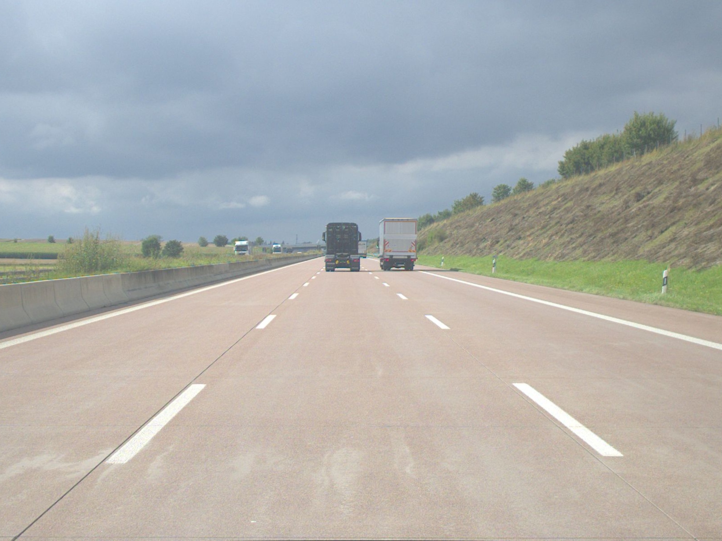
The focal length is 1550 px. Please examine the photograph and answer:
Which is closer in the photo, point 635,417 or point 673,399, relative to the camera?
point 635,417

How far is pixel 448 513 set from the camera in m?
8.93

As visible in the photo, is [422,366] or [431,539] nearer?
[431,539]

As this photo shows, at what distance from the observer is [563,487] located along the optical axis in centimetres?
981

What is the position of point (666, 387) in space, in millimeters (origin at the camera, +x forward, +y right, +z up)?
(17001, 3357, -1281)

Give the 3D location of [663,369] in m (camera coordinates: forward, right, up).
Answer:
(19.42, 3.79, -1.24)

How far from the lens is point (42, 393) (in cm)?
1595

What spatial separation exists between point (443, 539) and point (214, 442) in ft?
13.7

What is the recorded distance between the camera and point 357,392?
1626 cm

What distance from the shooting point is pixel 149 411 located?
46.6ft

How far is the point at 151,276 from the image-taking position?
47.8 m

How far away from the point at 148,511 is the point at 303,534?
112cm

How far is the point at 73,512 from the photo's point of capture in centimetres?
894

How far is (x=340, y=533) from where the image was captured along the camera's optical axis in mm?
8297

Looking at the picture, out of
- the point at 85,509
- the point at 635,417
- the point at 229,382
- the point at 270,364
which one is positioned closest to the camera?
the point at 85,509

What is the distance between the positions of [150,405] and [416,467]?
14.9 ft

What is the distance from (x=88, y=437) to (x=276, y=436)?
1.50 m

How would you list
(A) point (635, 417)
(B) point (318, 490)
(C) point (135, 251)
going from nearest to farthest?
(B) point (318, 490), (A) point (635, 417), (C) point (135, 251)

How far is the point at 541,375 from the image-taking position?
1854 centimetres

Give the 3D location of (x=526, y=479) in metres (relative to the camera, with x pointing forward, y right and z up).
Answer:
(10.23, 1.09, -1.37)

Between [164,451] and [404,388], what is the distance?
17.4 feet

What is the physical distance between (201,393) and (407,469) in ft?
18.6
